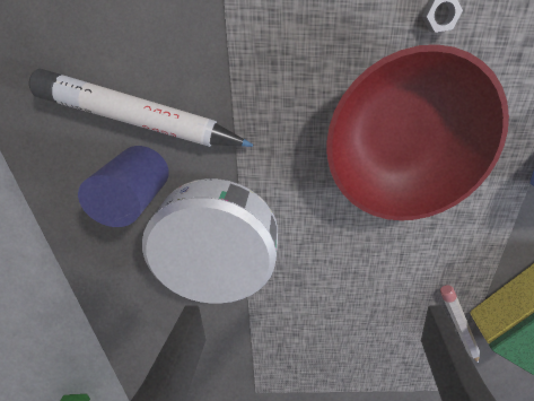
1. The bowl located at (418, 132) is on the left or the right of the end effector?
I'm going with right.
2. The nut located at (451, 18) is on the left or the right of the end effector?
I'm going with right.
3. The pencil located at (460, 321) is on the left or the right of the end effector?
I'm going with right.
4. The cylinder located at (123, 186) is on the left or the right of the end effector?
I'm going with left.
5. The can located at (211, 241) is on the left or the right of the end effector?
I'm going with left.
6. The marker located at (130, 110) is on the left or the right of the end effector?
I'm going with left.
